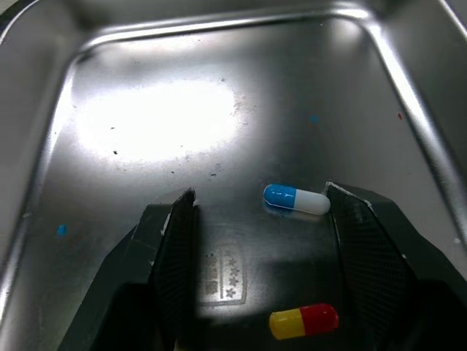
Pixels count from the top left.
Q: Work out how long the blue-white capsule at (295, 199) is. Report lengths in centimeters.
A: 2.3cm.
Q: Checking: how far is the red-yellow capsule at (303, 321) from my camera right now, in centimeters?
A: 8.1cm.
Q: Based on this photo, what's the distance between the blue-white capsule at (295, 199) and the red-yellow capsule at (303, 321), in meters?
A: 0.038m.
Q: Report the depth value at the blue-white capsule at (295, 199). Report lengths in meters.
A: 0.099m.
